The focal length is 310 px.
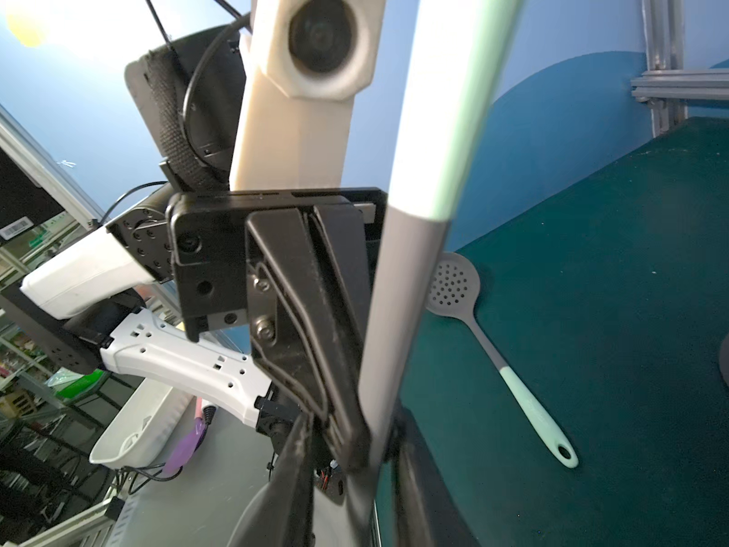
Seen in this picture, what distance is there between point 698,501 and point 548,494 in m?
0.10

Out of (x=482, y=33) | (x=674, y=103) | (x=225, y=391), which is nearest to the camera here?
(x=482, y=33)

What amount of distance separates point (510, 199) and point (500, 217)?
0.04 m

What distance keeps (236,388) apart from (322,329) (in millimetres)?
296

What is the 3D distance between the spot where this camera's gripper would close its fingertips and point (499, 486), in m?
0.32

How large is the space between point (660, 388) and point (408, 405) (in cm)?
26.7

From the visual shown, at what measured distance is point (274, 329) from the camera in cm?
11.0

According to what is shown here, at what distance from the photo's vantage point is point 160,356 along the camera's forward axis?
31.6 centimetres

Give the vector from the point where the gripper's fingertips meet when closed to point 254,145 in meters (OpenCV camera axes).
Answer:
(-0.042, -0.093, 0.020)

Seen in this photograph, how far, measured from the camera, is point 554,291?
0.47 meters

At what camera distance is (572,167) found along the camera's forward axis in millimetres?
617

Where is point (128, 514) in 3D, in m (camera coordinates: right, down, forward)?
(-0.426, 0.403, 0.541)

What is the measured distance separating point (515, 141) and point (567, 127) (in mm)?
97

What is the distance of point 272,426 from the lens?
0.35 m

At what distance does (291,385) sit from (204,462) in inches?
23.02

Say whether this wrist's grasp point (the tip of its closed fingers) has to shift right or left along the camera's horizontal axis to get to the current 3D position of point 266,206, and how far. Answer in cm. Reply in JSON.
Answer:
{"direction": "left", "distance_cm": 3.5}

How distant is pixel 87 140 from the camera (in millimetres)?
490

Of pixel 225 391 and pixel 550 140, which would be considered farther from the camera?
pixel 550 140

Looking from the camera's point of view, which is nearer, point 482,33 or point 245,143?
point 482,33

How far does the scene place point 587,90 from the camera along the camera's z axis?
0.56 metres

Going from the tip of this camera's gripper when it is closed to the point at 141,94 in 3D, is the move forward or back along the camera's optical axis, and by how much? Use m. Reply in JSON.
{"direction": "forward", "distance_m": 0.063}

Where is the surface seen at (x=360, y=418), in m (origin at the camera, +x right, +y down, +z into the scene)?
(-0.001, 0.033, 0.077)

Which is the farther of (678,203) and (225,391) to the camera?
(678,203)

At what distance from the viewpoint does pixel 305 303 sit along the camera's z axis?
9.2 centimetres

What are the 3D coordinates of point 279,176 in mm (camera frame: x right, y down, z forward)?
(-37, -39, 127)

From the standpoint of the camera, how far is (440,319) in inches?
20.82

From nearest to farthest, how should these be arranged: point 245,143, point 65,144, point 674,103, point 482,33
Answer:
point 482,33, point 245,143, point 65,144, point 674,103
